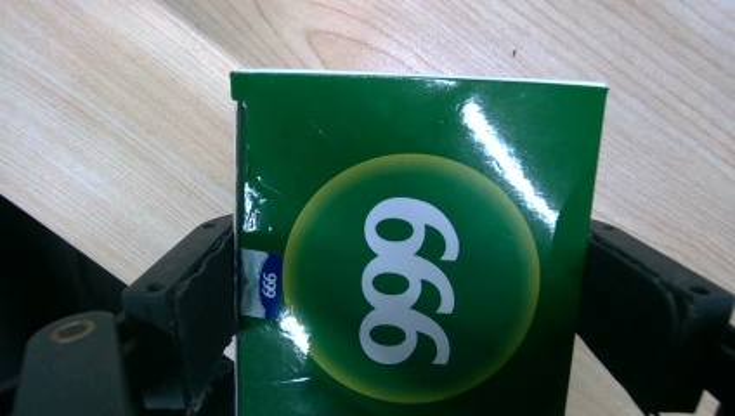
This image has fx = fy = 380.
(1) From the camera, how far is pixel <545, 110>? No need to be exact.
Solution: 0.07 m.
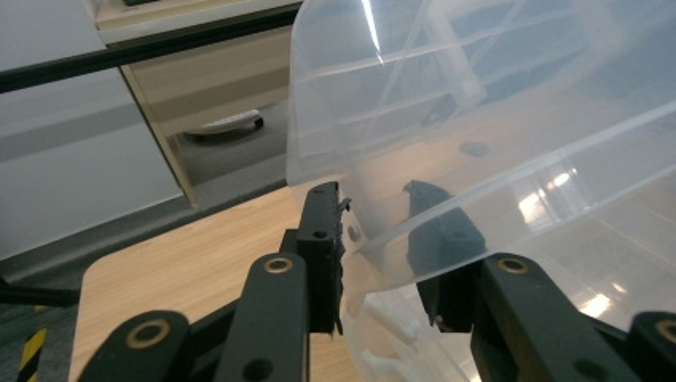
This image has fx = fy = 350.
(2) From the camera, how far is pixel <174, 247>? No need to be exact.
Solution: 0.43 m.
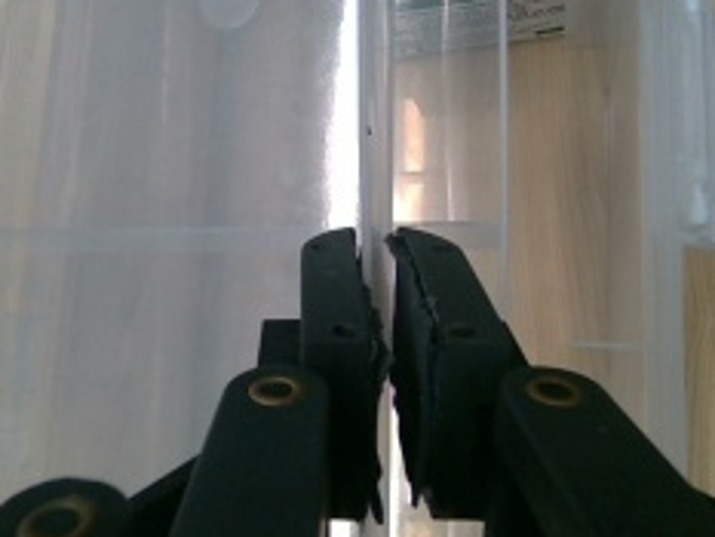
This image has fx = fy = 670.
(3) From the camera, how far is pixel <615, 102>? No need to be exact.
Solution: 0.25 m.
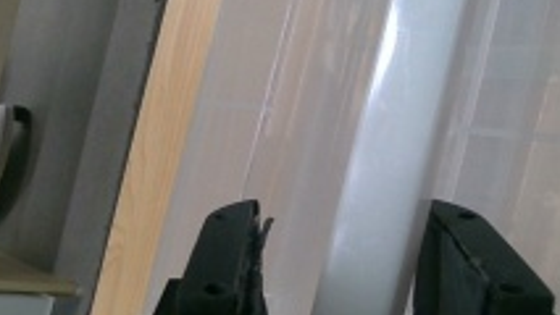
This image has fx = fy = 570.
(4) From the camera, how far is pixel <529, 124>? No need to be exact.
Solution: 0.30 m.
